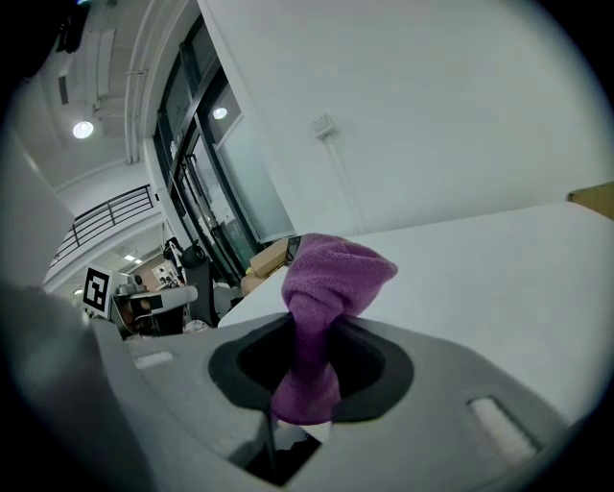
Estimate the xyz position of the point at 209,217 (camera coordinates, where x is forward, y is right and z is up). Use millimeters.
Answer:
(2030, -1550, 421)

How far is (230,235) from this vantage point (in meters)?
2.037

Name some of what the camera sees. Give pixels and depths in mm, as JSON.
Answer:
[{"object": "purple cloth", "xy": [326, 288], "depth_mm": 88}]

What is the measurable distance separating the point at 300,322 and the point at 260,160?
142.6cm

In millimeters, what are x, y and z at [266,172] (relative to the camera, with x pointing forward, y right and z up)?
(1209, -372, 649)

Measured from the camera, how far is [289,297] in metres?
0.100

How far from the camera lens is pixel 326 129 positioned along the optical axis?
511mm

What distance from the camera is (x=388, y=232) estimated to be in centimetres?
53.1

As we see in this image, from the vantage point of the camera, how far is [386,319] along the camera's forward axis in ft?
0.721

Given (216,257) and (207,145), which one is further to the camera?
(216,257)

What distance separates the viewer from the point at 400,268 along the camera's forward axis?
31.7cm

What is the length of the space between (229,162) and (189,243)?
3.069m

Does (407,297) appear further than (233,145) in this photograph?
No

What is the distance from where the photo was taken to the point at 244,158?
4.181 ft

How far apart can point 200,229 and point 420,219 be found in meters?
3.424

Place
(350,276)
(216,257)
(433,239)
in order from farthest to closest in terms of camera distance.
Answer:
1. (216,257)
2. (433,239)
3. (350,276)

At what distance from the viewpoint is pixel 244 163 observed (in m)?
1.313

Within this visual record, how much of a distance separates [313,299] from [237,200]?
5.880 ft
